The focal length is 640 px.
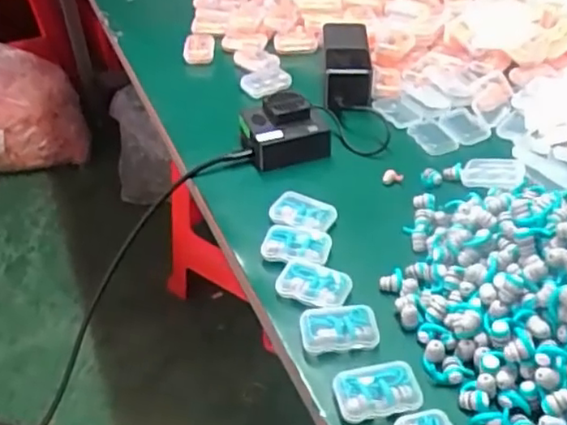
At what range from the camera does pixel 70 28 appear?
2.338m

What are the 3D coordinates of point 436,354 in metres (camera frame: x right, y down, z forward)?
(0.108, 0.099, 0.443)

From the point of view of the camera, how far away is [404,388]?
41.9cm

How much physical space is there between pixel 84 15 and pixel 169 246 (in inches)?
46.22

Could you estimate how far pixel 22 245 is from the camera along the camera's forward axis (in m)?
1.751

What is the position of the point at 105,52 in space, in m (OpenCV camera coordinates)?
(-0.606, -0.545, 2.185)

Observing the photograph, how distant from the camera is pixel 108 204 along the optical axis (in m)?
2.152

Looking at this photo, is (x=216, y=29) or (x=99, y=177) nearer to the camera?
(x=216, y=29)

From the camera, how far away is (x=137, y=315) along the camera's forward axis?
1481 millimetres

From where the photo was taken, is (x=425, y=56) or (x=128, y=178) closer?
(x=425, y=56)

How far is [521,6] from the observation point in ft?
2.631

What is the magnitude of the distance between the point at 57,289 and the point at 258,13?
3.228 feet

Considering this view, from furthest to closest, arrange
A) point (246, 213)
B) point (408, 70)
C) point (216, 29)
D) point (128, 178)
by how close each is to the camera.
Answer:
point (128, 178) > point (216, 29) > point (408, 70) > point (246, 213)

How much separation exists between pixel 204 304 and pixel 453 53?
88.4 centimetres

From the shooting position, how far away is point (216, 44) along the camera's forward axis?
0.860 metres

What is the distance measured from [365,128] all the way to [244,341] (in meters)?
0.805

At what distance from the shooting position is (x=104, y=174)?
2190 mm

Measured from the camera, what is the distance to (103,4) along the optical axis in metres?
1.000

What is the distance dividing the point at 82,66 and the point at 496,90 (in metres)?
1.887

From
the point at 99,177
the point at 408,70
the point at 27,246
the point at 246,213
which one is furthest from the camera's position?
the point at 99,177

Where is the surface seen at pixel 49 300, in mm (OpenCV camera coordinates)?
(-555, 209, 1531)

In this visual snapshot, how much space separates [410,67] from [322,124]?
6.58 inches
